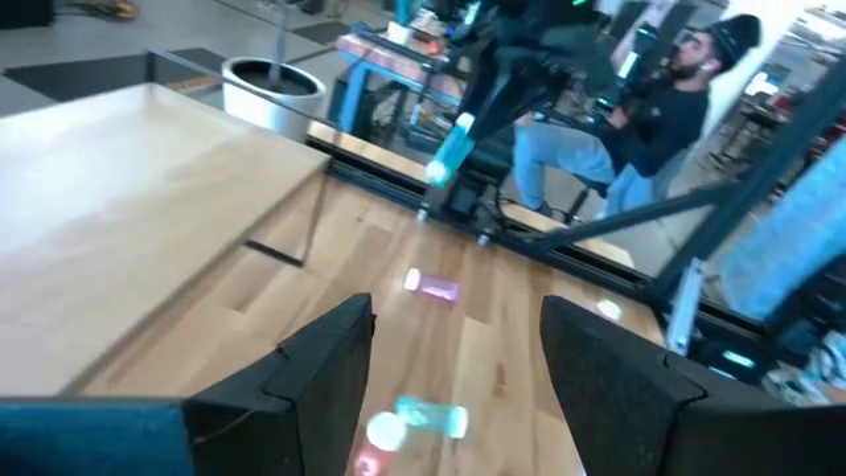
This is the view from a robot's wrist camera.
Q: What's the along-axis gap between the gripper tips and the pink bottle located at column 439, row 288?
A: About 39.9 cm, forward only.
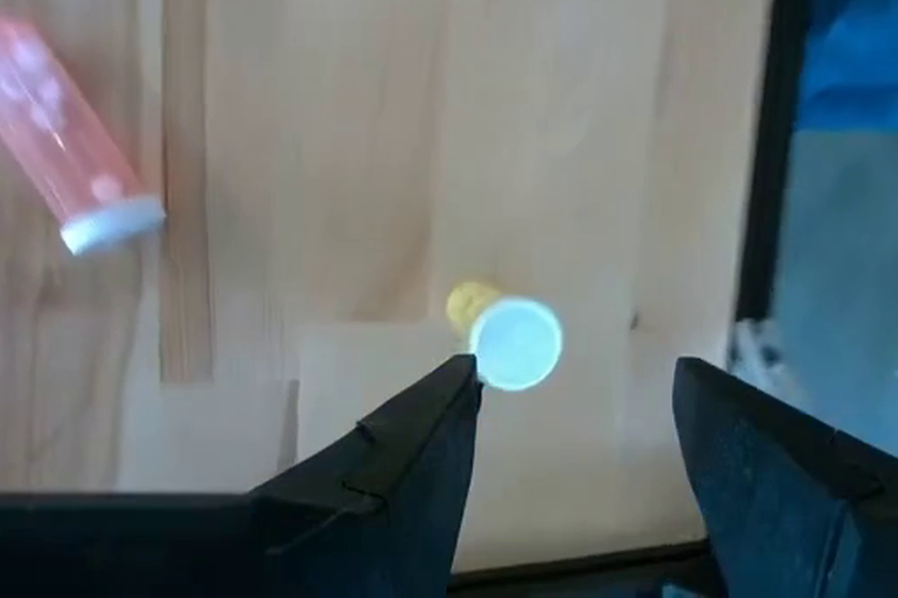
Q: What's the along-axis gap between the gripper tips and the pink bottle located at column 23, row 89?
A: About 8.1 cm, forward only.
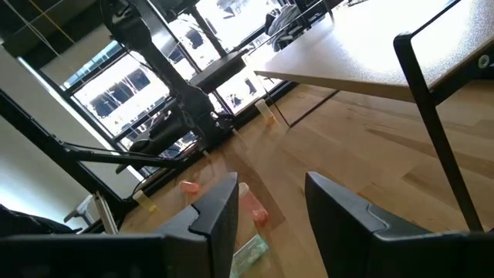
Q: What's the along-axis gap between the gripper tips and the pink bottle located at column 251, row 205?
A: About 25.0 cm, forward only.
